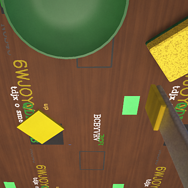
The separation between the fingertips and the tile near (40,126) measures 29.8 cm.
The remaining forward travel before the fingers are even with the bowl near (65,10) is 18.8 cm.
